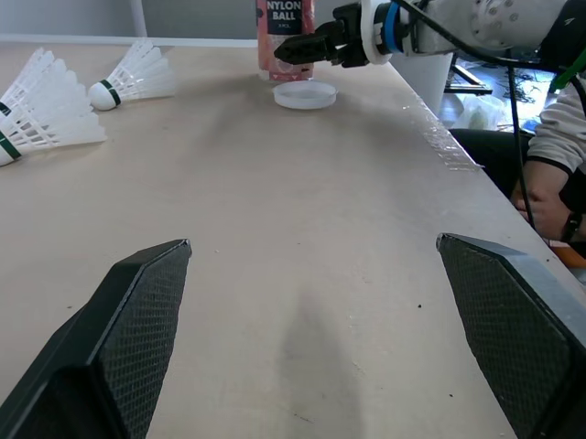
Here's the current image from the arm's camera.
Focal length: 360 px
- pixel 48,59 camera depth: 0.290 m.
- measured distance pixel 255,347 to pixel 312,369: 0.025 m.
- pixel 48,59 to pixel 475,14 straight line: 0.349 m.
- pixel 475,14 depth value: 0.287 m.
